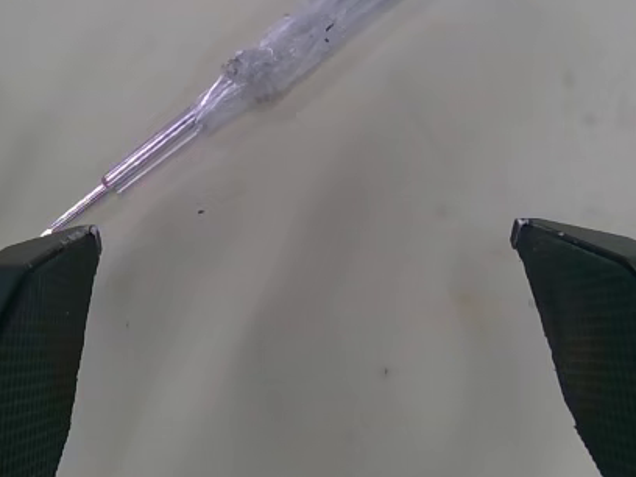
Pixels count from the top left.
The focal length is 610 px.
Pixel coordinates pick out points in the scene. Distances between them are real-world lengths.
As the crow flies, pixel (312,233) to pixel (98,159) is 5 centimetres.
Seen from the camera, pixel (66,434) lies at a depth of 8 centimetres.
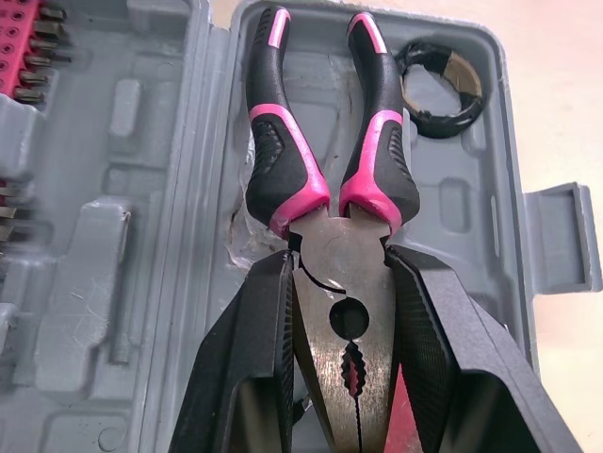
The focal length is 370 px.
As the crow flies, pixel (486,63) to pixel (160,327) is 17 centimetres.
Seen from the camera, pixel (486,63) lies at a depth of 16 centimetres.
